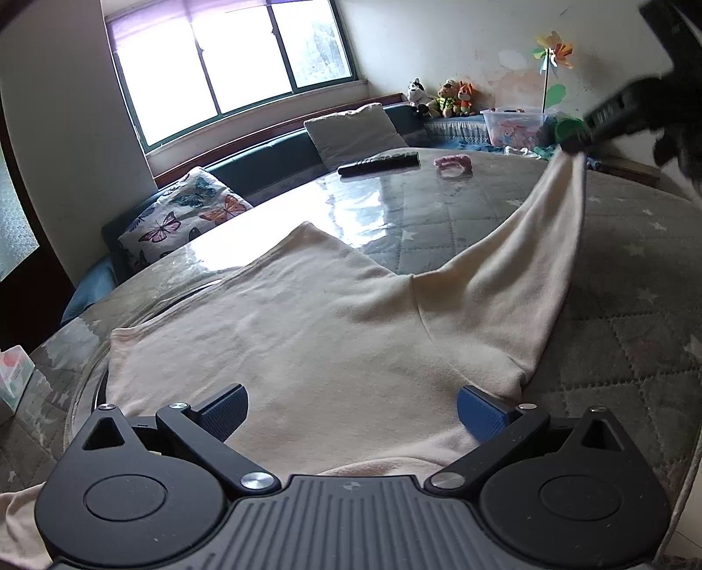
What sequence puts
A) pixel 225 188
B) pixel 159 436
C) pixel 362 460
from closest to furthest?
pixel 159 436
pixel 362 460
pixel 225 188

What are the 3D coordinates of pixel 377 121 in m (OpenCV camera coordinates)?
(0.163, -1.225, 1.880)

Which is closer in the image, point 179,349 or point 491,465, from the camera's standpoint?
point 491,465

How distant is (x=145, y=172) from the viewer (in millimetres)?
1502

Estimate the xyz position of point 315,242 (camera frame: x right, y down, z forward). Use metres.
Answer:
(-0.040, -0.072, 0.349)

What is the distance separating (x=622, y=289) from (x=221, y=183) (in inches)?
69.05

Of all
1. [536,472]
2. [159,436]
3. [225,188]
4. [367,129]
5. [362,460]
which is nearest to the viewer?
[536,472]

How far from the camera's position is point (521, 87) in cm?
147.3

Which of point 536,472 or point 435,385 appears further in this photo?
point 435,385

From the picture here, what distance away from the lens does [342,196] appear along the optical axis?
49.7 centimetres

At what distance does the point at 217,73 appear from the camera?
198.2 centimetres

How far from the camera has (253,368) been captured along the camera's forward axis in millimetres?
222

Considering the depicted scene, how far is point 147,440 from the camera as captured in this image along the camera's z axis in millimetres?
82

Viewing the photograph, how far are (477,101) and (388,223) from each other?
7.042 ft

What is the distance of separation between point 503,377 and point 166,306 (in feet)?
1.213

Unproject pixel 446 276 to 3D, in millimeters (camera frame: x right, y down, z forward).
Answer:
(66, -23, 223)

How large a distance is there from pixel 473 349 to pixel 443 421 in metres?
0.046

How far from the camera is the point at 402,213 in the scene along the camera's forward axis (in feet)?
1.242

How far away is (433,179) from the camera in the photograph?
1.531ft

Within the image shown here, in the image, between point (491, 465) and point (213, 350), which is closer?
point (491, 465)

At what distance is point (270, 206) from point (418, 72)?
233.7 cm

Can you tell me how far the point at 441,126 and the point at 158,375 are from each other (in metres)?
2.365

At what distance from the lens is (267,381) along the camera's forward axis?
207 mm
